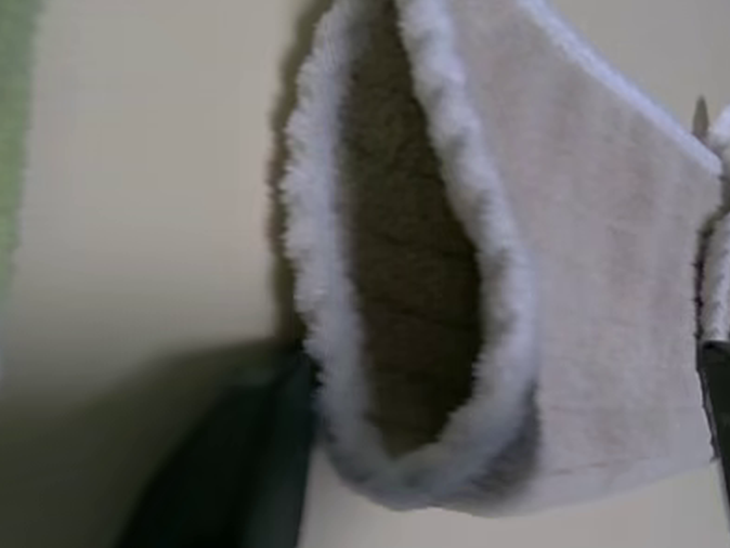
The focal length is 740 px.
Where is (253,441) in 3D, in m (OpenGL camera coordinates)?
(-0.013, -0.020, -0.088)

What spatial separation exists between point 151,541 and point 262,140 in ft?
0.219

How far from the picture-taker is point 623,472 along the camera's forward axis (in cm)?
18.6

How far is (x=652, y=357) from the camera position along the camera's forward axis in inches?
8.34

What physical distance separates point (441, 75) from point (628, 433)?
0.123 m

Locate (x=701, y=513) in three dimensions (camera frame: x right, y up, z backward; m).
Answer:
(0.136, -0.097, -0.282)

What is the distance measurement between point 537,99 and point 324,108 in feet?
0.197

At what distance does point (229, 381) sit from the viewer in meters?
0.116

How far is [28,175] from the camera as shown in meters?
0.095

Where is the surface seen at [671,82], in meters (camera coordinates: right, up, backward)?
(0.115, 0.072, -0.266)

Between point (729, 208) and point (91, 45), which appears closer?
point (91, 45)

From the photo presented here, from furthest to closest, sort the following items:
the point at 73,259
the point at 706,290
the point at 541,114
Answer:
the point at 706,290 > the point at 541,114 > the point at 73,259

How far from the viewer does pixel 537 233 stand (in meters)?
0.160

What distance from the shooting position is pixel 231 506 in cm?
7.8

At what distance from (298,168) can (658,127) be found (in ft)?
0.477

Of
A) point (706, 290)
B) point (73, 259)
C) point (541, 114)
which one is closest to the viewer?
point (73, 259)

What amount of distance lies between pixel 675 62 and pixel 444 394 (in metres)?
0.202

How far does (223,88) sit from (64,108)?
0.025 meters

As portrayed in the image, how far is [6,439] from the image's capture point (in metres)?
0.091

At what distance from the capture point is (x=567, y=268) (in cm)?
17.3

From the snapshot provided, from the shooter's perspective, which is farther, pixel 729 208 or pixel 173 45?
pixel 729 208

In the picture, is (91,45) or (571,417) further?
(571,417)

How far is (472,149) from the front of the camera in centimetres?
11.5
